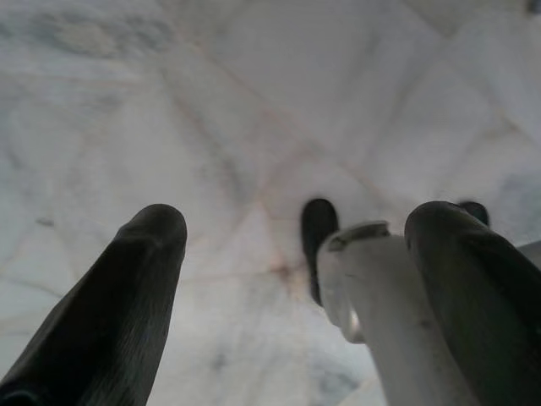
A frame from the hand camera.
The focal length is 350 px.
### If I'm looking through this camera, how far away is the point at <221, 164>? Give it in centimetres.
59.8 centimetres

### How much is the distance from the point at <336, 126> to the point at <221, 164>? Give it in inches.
8.3 inches

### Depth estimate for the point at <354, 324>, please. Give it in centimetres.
22.3 centimetres

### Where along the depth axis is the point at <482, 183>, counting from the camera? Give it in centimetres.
59.9 centimetres

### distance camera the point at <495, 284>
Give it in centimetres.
6.5 centimetres

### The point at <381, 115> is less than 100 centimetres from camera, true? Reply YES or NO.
YES

